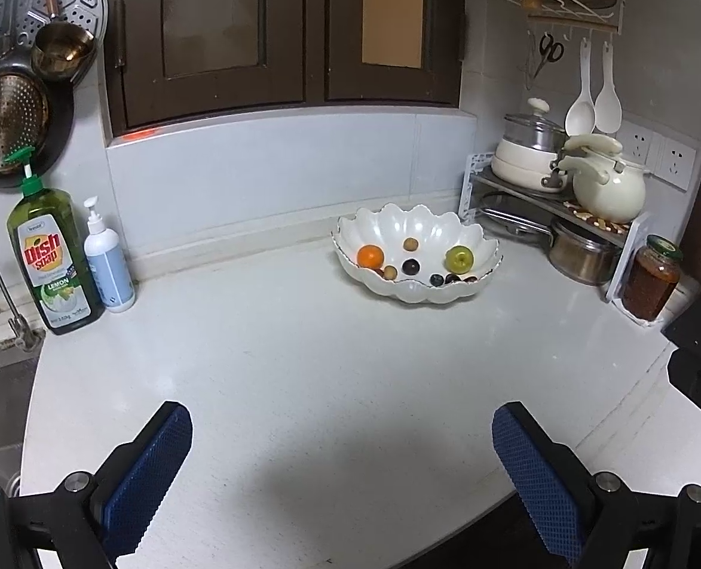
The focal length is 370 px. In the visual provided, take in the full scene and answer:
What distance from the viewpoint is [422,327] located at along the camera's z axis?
50.6 centimetres

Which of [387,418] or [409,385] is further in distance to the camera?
[409,385]

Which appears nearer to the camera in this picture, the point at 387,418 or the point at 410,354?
the point at 387,418

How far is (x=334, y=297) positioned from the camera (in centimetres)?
56.1

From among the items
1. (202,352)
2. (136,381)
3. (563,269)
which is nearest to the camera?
(136,381)

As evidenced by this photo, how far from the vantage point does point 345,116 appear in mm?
633

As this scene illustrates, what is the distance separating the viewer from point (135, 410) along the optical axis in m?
0.359

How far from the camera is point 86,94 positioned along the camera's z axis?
0.395 metres

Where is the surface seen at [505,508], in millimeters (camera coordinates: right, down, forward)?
(156, 220, 292)

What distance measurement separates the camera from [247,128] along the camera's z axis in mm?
561

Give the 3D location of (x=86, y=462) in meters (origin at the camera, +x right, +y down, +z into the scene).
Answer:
(-0.287, 0.191, 0.288)

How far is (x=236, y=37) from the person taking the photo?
531mm

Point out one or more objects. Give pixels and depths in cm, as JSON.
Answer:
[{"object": "dish soap bottle", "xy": [53, 264], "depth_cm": 40.1}, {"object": "white countertop", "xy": [346, 371], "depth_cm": 43.3}, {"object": "pump bottle", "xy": [106, 264], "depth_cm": 45.8}]

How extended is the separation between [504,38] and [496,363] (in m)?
0.741

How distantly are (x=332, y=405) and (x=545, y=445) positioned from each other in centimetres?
33.0

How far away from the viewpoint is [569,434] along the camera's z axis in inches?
13.59

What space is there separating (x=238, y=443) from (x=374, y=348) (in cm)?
21.1

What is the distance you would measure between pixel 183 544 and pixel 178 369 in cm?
22.9
